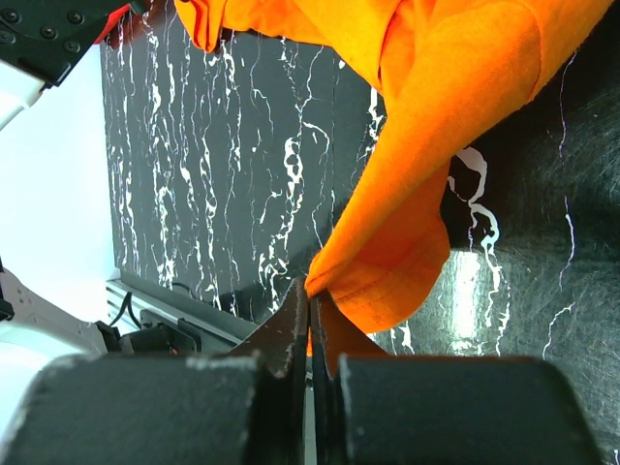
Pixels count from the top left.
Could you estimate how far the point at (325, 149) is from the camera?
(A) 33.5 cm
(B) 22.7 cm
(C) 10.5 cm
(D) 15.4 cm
(A)
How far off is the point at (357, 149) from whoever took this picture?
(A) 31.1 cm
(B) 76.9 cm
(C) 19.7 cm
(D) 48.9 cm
(A)
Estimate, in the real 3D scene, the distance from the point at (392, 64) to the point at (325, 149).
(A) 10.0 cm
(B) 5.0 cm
(A)
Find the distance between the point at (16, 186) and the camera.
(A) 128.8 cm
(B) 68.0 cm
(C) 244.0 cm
(B)
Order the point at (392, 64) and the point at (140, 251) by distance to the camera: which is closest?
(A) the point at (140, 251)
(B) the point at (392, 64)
(B)
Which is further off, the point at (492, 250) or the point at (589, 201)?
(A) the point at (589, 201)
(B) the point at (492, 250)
(B)
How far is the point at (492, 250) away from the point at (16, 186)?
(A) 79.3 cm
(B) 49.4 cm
(A)
